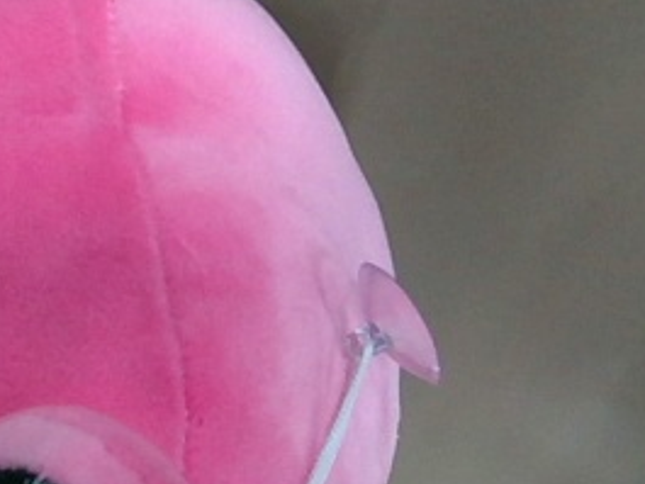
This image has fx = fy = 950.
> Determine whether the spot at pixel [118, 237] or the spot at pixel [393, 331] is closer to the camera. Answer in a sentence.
Looking at the spot at pixel [118, 237] and the spot at pixel [393, 331], what sits nearer the lens is the spot at pixel [118, 237].
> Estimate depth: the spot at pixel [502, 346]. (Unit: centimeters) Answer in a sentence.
Along the camera's viewing axis, the spot at pixel [502, 346] is 65.1 cm out.
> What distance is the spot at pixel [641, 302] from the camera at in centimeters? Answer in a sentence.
Measured from the camera, the spot at pixel [641, 302] is 64.6 cm away.
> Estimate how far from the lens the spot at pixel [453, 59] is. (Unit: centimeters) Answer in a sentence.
The spot at pixel [453, 59] sits 52.7 cm from the camera.
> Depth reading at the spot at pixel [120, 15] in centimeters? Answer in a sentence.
The camera is separated from the spot at pixel [120, 15] by 18.1 cm.
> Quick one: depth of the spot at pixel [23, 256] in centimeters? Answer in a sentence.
From the lens, the spot at pixel [23, 256] is about 15.8 cm away.
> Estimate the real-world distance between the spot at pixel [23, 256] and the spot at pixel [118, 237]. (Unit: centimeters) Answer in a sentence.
Taking depth into account, the spot at pixel [23, 256] and the spot at pixel [118, 237] are 1.7 cm apart.
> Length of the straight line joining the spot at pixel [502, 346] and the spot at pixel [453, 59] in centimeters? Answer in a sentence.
The spot at pixel [502, 346] and the spot at pixel [453, 59] sit about 21.5 cm from each other.
